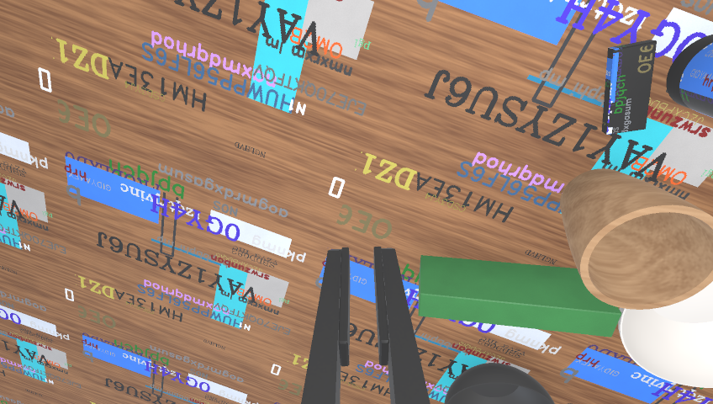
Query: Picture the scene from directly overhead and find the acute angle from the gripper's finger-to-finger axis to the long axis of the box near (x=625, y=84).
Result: 79°
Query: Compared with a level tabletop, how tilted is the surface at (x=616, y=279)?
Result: 83°
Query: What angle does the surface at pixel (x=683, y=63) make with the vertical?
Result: 0°
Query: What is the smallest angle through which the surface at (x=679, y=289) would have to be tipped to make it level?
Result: 86°
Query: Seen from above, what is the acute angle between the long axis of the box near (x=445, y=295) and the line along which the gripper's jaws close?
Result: 1°
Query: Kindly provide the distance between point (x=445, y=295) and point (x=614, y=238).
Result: 5.4 in
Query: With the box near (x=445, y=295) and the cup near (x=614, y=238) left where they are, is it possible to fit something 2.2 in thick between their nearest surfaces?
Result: no
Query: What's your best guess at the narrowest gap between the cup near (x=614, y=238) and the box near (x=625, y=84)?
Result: 1.1 in
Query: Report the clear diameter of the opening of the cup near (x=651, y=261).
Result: 2.7 in
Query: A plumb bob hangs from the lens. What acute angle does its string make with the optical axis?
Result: 29°
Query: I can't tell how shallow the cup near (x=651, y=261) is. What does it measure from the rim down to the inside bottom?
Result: 3.1 in
